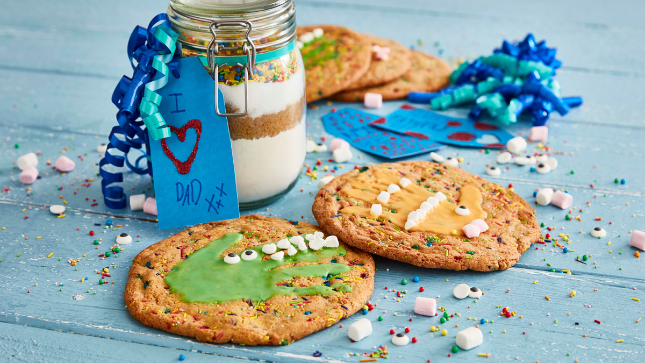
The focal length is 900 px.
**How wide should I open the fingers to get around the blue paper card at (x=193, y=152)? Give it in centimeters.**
6.1 cm, roughly.

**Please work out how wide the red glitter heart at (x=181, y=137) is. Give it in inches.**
Approximately 1.1 in.

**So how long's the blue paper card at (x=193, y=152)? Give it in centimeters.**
Maybe 12.8 cm.

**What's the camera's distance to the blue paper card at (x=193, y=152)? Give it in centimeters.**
Roughly 69.0 cm from the viewpoint.

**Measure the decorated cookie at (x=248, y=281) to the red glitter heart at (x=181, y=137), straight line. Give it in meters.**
I'd say 0.129 m.

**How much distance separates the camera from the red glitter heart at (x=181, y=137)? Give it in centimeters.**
About 68.8 cm.

